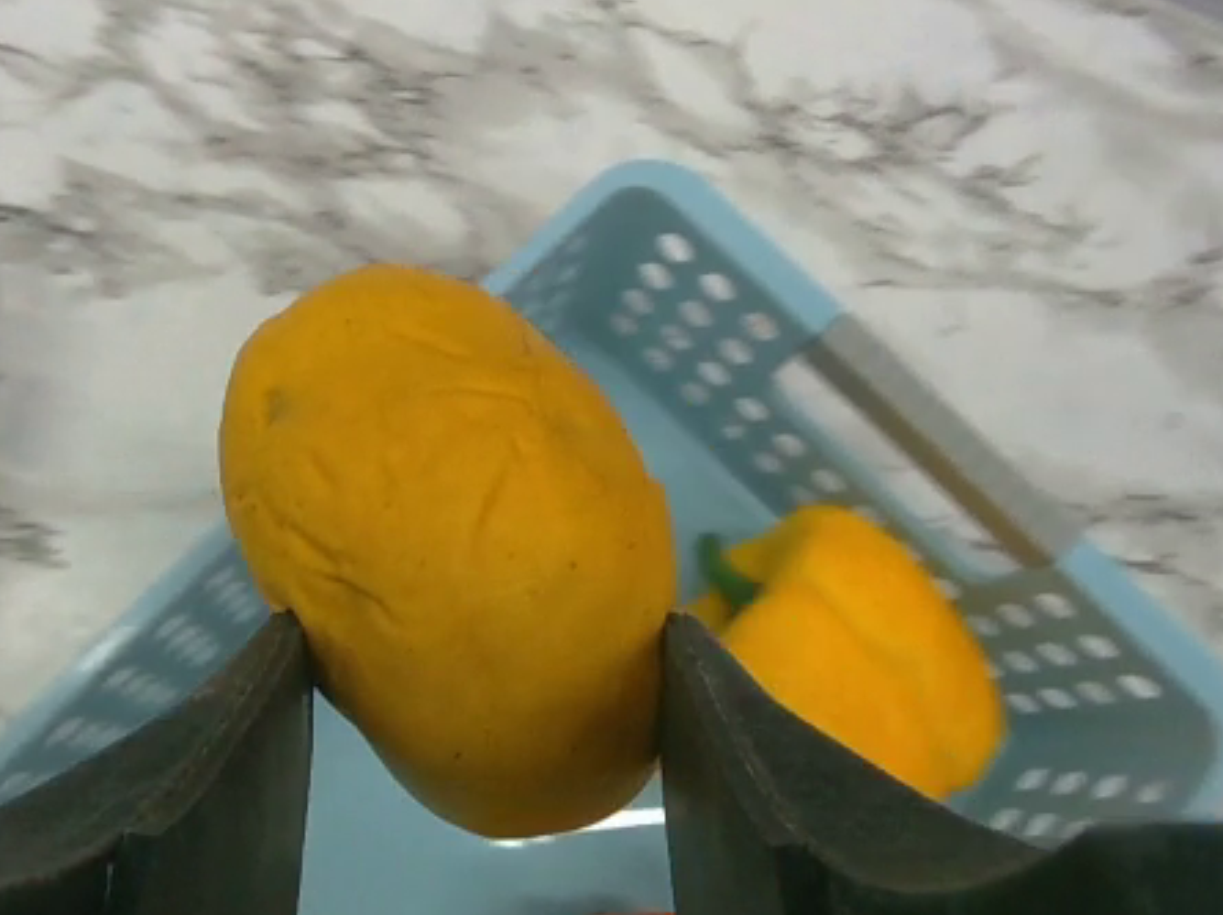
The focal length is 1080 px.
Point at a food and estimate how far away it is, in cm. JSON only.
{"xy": [438, 493], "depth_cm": 12.7}
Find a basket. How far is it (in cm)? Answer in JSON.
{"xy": [677, 303], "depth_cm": 29.2}
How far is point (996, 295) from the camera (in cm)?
37.5
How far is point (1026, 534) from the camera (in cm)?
26.0
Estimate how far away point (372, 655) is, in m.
0.127
